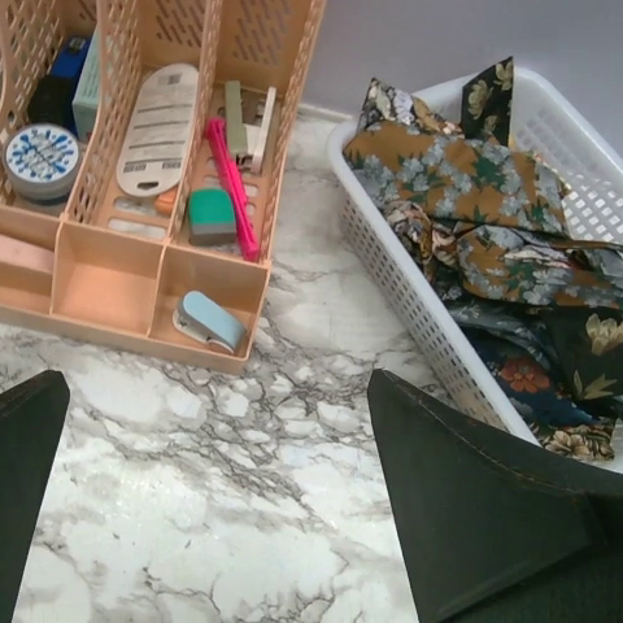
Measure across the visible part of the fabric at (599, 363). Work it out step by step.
True span ≈ 6.3 cm
Opposite edges: (581, 309), (610, 395)
Span in pixels = √((610 - 581)² + (395 - 309)²) = 91 px
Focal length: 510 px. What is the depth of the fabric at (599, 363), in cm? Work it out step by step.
Depth = focal length × true span / span in pixels = 510 × 6.3 / 91 = 35.3 cm
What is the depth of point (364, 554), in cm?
40.7
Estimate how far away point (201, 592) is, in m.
0.382
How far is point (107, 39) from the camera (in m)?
0.413
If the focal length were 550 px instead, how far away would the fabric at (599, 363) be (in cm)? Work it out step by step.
Depth = focal length × true span / span in pixels = 550 × 6.3 / 91 = 38.1 cm
